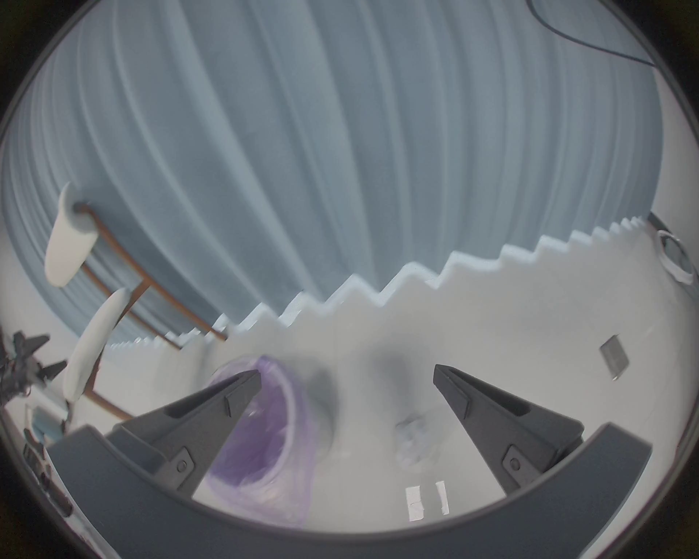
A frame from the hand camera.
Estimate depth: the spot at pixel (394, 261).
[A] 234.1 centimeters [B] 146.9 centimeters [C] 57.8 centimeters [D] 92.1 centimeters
C
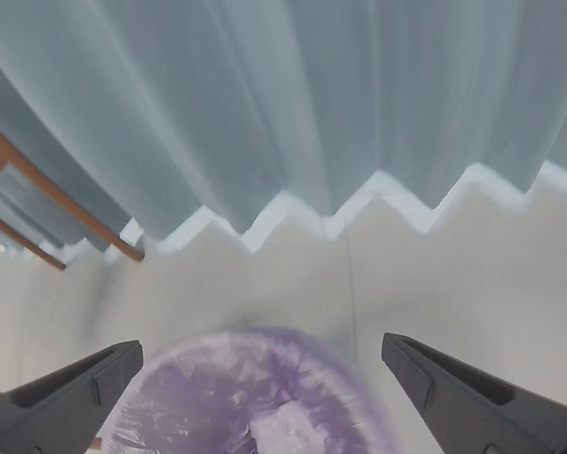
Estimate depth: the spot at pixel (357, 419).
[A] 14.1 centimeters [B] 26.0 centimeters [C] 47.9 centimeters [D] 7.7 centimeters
A
